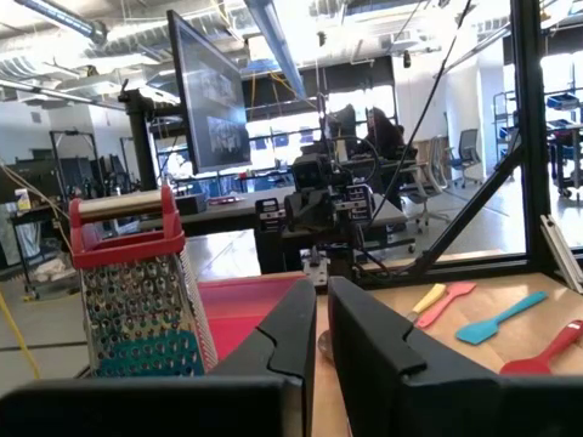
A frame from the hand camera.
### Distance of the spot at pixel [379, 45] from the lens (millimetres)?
Somewhere near 5095 mm.

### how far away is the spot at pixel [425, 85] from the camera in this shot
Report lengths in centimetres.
Looks like 522.5 cm.

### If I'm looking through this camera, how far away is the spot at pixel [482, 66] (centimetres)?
The camera is 489.9 cm from the spot at pixel [482, 66].

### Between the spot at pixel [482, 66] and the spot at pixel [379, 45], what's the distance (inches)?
Just about 50.7 in.

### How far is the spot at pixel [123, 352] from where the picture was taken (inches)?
Approximately 16.0 in.

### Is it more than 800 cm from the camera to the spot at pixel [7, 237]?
no

